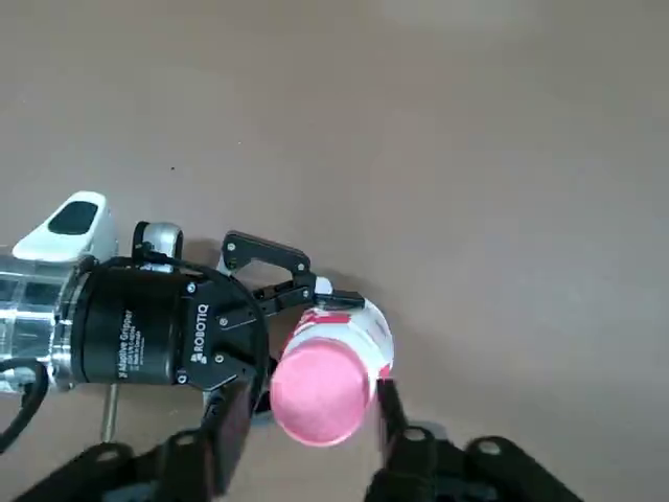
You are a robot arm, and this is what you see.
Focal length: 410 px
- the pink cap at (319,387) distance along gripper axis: 11 mm
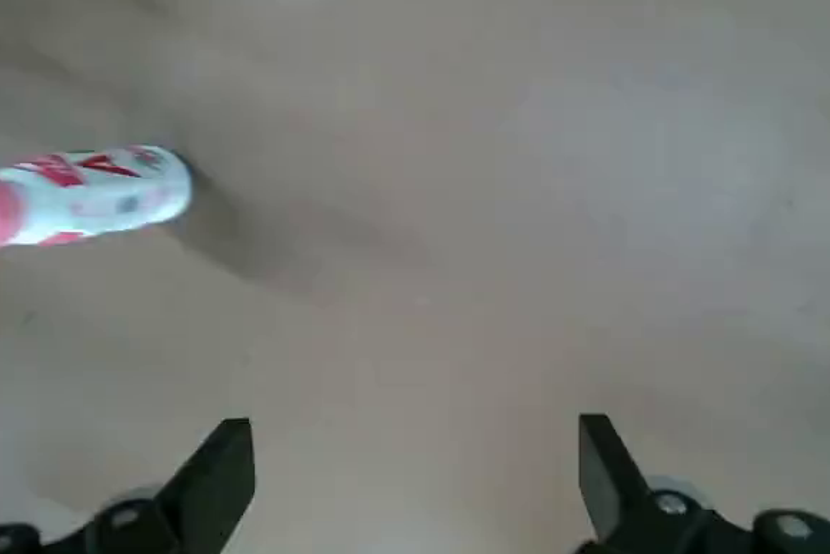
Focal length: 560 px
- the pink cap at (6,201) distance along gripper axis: 154 mm
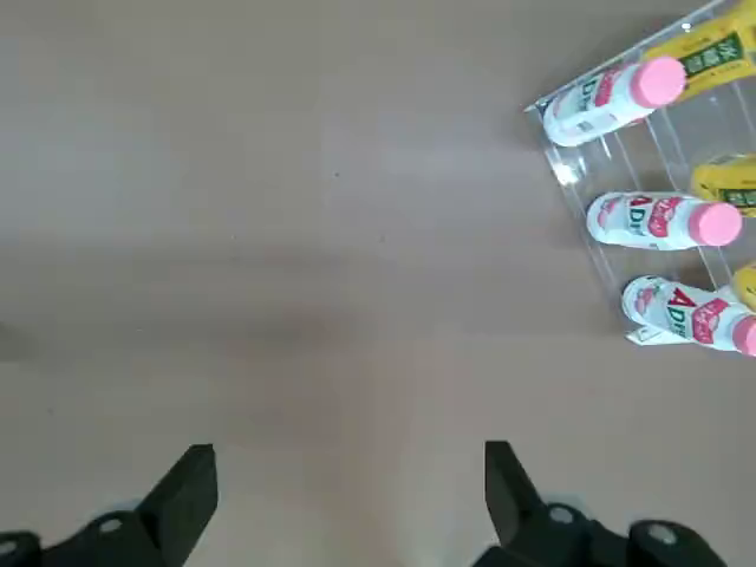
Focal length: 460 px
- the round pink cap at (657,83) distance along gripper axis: 259 mm
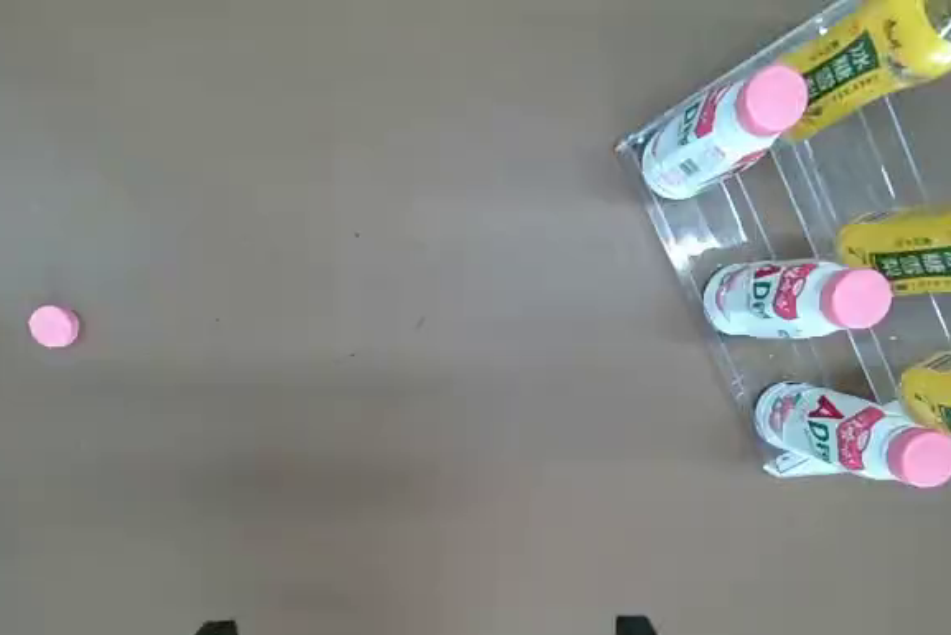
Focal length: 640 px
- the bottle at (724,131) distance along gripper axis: 296 mm
